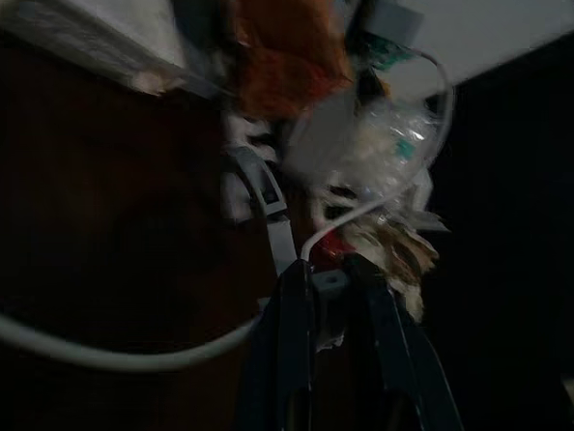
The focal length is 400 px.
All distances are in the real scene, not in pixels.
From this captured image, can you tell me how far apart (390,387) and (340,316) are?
37mm

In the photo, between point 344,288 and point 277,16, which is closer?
point 344,288

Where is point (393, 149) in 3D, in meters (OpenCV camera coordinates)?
(0.101, -0.062, 0.370)

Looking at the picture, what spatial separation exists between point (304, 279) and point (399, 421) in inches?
1.54

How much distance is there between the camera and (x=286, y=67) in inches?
9.18

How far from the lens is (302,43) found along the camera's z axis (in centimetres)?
22.4

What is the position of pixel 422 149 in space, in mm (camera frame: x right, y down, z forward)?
(134, -65, 387)

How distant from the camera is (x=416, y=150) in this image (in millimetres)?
381

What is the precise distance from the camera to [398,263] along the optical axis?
43.4 cm

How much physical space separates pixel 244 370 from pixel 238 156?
0.095 m

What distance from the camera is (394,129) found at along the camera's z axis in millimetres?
373

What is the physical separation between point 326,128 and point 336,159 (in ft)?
0.104

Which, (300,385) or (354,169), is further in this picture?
(354,169)

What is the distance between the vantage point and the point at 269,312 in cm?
9.0

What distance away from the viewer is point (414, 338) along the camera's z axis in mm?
79

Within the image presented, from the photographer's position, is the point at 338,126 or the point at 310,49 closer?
the point at 310,49

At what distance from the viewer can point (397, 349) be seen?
7.6 centimetres

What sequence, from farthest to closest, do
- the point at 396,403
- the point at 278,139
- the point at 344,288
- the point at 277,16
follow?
the point at 278,139, the point at 277,16, the point at 344,288, the point at 396,403

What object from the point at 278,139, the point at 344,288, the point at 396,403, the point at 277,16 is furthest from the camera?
the point at 278,139

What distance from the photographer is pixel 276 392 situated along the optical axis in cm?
7.0

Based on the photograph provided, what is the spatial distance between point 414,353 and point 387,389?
0.43 inches

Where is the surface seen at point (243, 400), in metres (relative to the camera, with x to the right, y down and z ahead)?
(-0.008, 0.033, 0.070)
